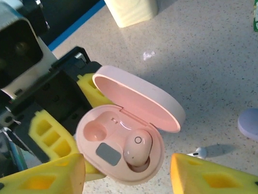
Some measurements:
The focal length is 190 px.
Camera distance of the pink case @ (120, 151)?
11.4 cm.
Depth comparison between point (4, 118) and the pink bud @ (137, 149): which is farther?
Point (4, 118).
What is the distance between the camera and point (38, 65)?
15.7 cm.
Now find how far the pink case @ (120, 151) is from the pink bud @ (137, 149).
1.2 cm.
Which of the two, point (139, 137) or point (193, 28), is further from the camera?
Point (193, 28).
